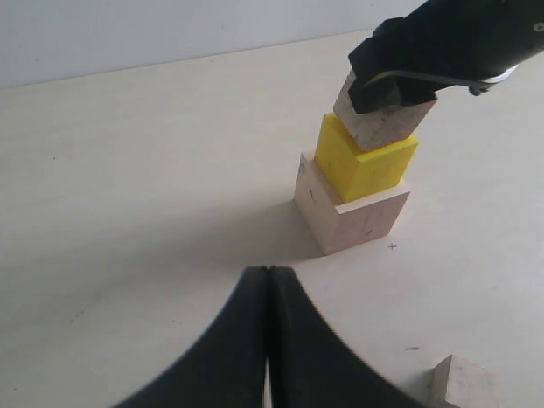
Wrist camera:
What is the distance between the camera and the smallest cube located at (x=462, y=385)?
The smallest cube located at (x=462, y=385) appears at a camera distance of 35 centimeters.

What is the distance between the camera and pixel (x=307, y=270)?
Pixel (x=307, y=270) appears at a camera distance of 44 centimeters.

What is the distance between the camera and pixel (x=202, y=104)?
Pixel (x=202, y=104) appears at a camera distance of 58 centimeters.

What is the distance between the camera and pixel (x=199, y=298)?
Pixel (x=199, y=298) appears at a camera distance of 41 centimeters.

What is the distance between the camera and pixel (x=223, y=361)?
Pixel (x=223, y=361) appears at a camera distance of 7 centimeters.

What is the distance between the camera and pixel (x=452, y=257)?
Pixel (x=452, y=257) appears at a camera distance of 46 centimeters.

